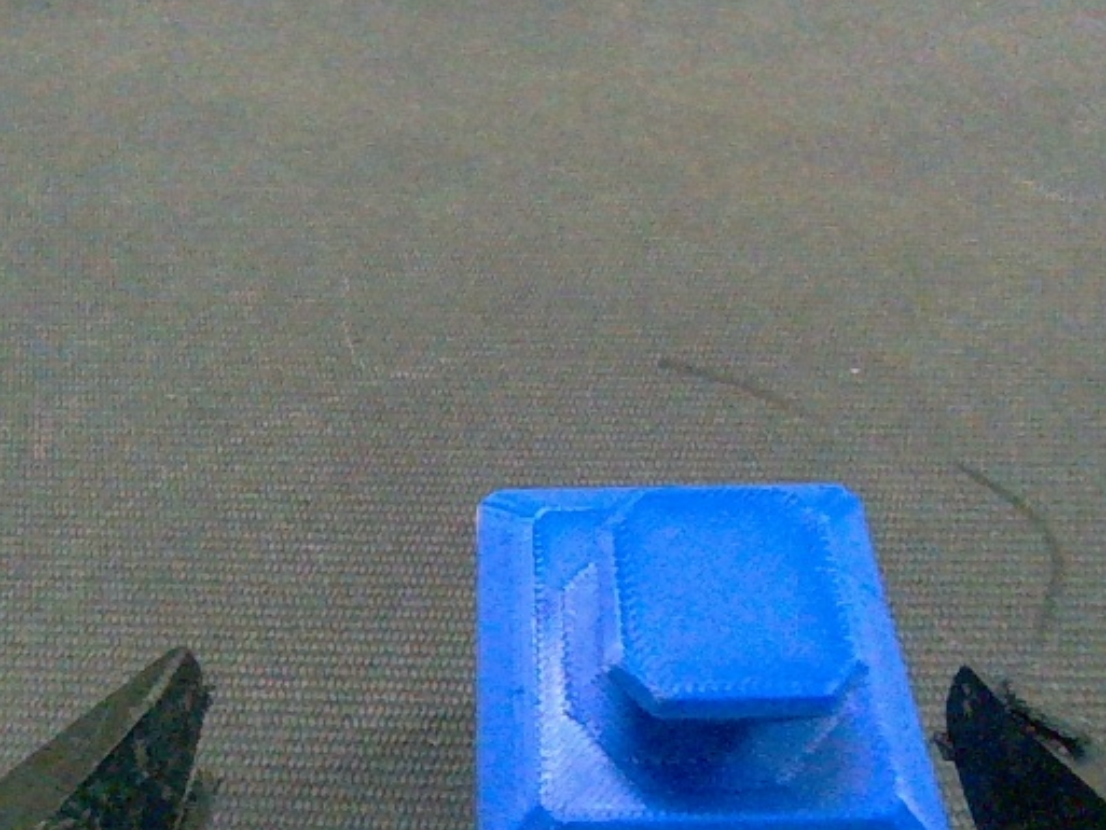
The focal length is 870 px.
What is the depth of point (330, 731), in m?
0.156
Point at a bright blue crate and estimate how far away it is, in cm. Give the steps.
Location: (708, 779)
Edge pixels: (479, 725), (917, 719)
Span in the image = √((917 − 479)² + (725 − 719)²) = 438 px
True span ≈ 4.1 cm
Distance from the camera = focal length × true span ÷ span in the image = 870 × 4.1 ÷ 438 = 8.1 cm
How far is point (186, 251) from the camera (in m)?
0.238
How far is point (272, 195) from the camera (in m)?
0.253
